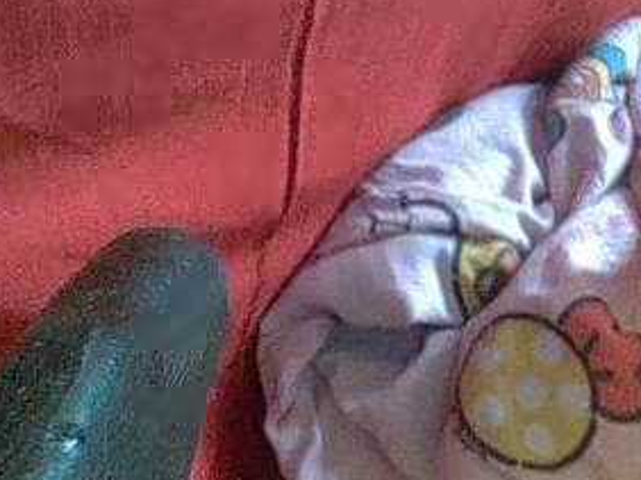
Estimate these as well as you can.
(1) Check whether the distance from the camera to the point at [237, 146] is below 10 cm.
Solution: no
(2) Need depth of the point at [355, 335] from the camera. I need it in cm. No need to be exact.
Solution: I'd say 45 cm.
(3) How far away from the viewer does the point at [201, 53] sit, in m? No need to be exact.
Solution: Maybe 0.25 m.
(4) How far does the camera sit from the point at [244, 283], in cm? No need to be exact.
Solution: 38 cm.
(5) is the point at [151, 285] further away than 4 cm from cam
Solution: yes
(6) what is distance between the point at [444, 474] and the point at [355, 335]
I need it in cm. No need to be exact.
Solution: About 9 cm.
